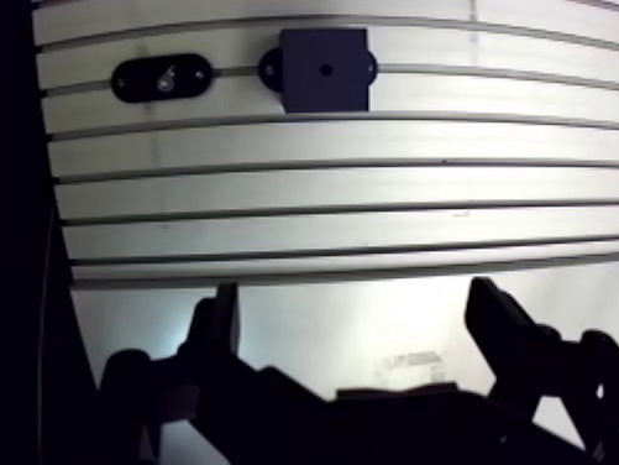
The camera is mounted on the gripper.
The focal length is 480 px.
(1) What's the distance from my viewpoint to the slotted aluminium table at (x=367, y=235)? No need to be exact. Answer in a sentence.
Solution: The depth is 525 mm.
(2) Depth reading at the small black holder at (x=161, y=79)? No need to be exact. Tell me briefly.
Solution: 395 mm from the camera.
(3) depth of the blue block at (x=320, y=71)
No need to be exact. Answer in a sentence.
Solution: It's about 394 mm away.
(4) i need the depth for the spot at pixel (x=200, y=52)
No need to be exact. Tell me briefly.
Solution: Somewhere near 442 mm.
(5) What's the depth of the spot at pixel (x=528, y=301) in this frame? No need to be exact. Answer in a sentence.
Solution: It's roughly 561 mm from the lens.
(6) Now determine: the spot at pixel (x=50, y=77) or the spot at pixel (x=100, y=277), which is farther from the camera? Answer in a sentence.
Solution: That would be the spot at pixel (x=100, y=277).
